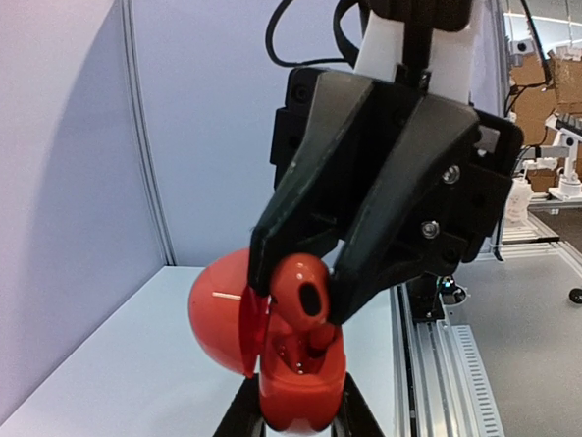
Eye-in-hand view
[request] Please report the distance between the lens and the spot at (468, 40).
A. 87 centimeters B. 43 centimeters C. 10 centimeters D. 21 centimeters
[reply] C
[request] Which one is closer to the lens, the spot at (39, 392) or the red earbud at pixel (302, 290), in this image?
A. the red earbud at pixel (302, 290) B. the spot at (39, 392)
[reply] A
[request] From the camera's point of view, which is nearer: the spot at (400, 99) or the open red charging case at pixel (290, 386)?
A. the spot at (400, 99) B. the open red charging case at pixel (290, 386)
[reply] B
